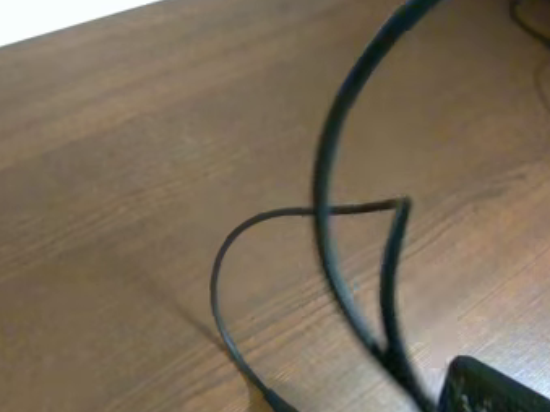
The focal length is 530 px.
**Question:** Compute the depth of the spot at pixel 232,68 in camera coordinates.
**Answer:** Around 62 cm.

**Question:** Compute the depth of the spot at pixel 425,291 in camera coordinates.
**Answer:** Around 54 cm.

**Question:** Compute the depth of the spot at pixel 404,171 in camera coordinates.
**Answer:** Around 62 cm.

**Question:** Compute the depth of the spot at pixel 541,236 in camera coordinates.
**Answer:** Around 63 cm.

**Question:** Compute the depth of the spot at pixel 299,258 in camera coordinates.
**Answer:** Around 52 cm.

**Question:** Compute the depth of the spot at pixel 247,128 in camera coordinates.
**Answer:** Around 58 cm.

